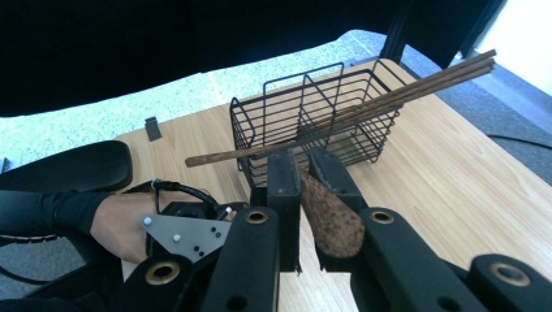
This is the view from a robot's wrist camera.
what's the real distance the spot at pixel x=459, y=261 to the spot at pixel x=199, y=56
Measure in feet. Reply in plain English.
Answer: Around 4.1 ft.
Order the spot at pixel x=75, y=144 and the spot at pixel x=459, y=261 by distance to the camera: which is closest? Reply in plain English.
Answer: The spot at pixel x=459, y=261.
Estimate depth: the spot at pixel x=192, y=92. Measure in feet. Reply in plain English.
Answer: Close to 5.0 ft.
Find the distance between the spot at pixel x=544, y=147 and the camera. Measure in feet. Reply in plain English.
Answer: The camera is 4.2 ft from the spot at pixel x=544, y=147.
What's the depth of the spot at pixel x=199, y=56 in this frame (feet)? Reply in plain English.
Answer: It's 4.2 ft away.
Please give distance of the spot at pixel x=508, y=167 from the spot at pixel x=297, y=17. Measure in feet. Reply in plain English.
Answer: 3.9 ft
From where this photo was taken, how far away is the spot at pixel x=297, y=17 (feet)? Reply in plain English.
Answer: 4.5 ft or so.
